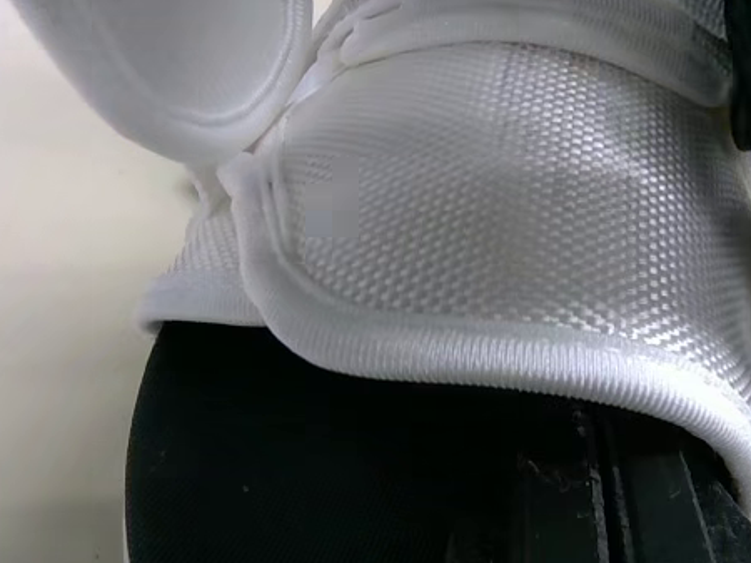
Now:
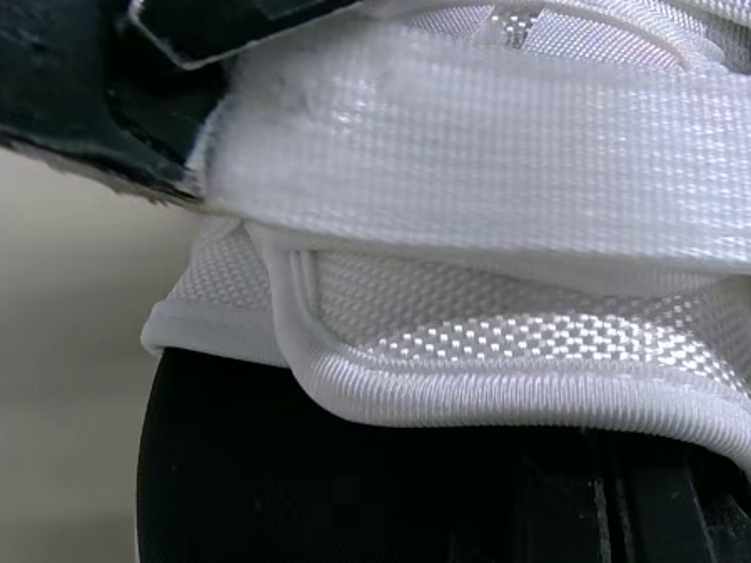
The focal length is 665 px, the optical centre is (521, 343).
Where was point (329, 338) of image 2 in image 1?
moved
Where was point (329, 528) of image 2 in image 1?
[326, 522]
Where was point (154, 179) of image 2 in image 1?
moved
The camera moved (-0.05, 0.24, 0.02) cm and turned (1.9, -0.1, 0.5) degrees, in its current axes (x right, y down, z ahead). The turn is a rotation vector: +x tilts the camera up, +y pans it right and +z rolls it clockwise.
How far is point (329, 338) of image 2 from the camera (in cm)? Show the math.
In image 1: it moved, so can't triangulate
Estimated depth ≈ 6.6 cm
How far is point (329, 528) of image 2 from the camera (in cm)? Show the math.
In image 1: (326, 522)
Lens distortion: small
Corrected for the turn = (326, 522) rotated by (-1.9, 0.1, -0.5) degrees = (327, 547)
Shift in y = 547 - 528 = 19 px
Pixels from centre = 547 - 343 = 204 px
Depth = (focal length * move down - pixels from centre * move ahead) / shift = (665 * 0.24 - 204 * 0.02) / 19 = (159.6 - 4.08) / 19 = 155.52 / 19 = 8.2 cm
